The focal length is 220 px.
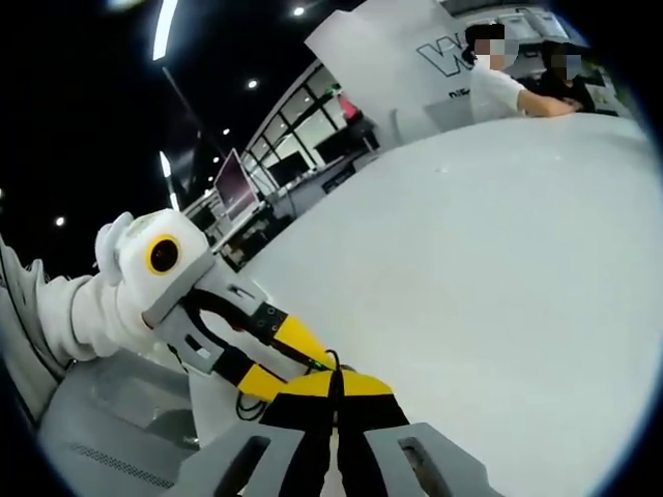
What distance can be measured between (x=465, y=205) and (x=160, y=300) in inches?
13.06

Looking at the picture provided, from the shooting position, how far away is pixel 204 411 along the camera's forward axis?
185mm

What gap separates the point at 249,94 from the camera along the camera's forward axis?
2495 mm

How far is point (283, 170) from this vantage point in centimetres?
250.9

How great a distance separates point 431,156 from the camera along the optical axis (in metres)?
0.523

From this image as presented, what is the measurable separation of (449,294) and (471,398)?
87mm

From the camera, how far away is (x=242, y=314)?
14.3cm

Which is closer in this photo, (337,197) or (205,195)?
(337,197)

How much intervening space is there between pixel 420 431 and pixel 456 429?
5.9 cm

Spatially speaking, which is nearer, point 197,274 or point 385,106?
point 197,274

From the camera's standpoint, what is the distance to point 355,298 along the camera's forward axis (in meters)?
0.222

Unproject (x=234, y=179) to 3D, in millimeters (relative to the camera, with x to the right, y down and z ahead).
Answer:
(-379, -320, 735)

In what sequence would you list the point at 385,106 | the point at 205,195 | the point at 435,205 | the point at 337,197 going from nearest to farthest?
the point at 435,205 < the point at 337,197 < the point at 385,106 < the point at 205,195

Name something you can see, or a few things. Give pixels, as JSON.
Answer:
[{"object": "thin black rubber ring", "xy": [337, 362]}]

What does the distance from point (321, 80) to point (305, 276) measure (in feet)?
11.780

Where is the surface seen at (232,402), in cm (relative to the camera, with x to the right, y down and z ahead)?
(-10.8, 14.8, 18.1)

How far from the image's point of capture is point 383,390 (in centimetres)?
8.1

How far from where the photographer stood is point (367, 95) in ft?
6.025
